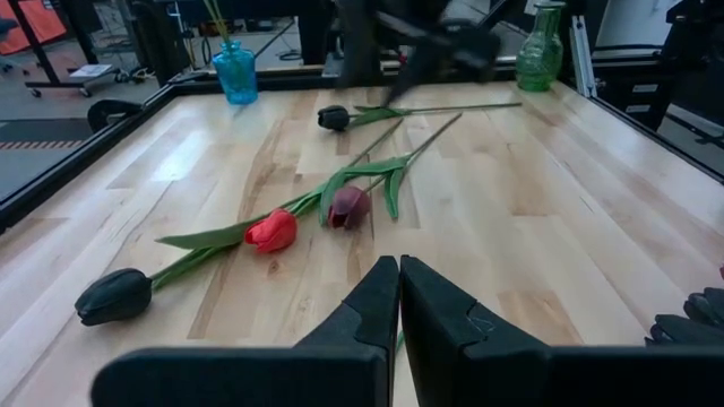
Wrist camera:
Prompt: Given the green leaf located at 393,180 and the black tulip located at 114,300, which one is farther from the end-effector's fingertips? Format: JSON
Response: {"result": "green leaf"}

Prompt: In comparison with the black tulip located at 114,300, is the red tulip located at 273,232 positioned left or right in the photo? Format: JSON
Response: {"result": "right"}

Prompt: Tell me whether the red tulip located at 273,232 needs to go down or up in the image to reach the black tulip located at 114,300. Format: JSON
Response: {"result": "down"}

